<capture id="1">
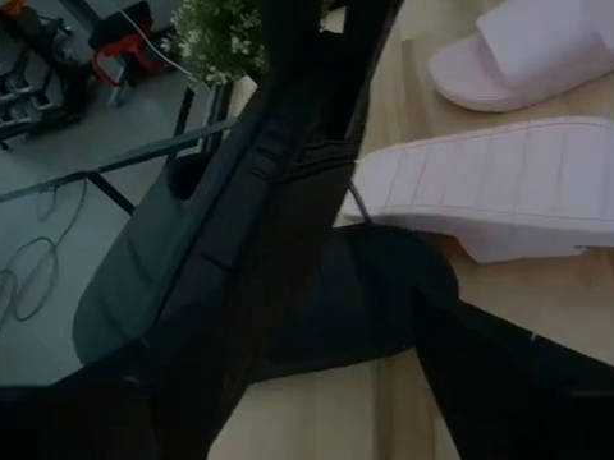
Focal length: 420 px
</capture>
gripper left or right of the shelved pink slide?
Left
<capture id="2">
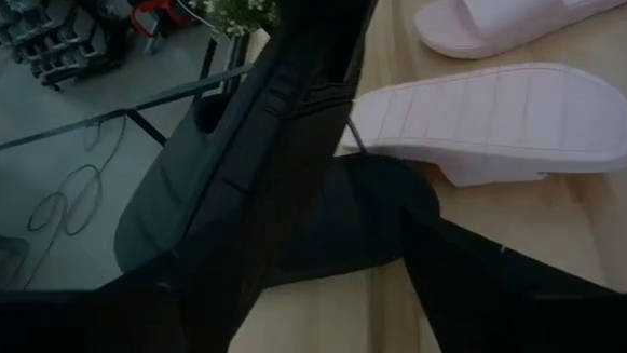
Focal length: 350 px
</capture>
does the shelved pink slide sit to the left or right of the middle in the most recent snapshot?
Right
